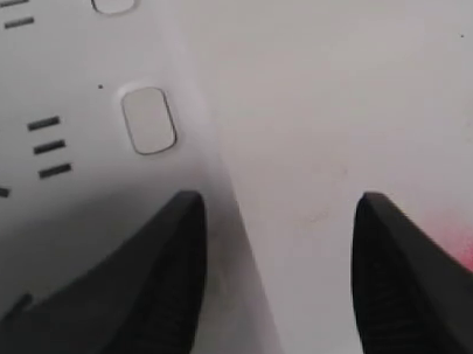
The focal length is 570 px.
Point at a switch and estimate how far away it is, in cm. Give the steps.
Pixel: (147, 120)
Opposite edges: (140, 88), (157, 154)
Span in the image = sqrt((157 - 140)^2 + (154 - 88)^2) = 68 px
Real span: about 1.9 cm
Distance from the camera = focal length * real span / span in the image = 570 * 1.9 / 68 = 15.9 cm
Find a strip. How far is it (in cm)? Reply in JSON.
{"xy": [6, 78], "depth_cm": 15.1}
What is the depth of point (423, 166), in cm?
19.5
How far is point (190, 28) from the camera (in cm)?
19.6
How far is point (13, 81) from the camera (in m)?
0.151
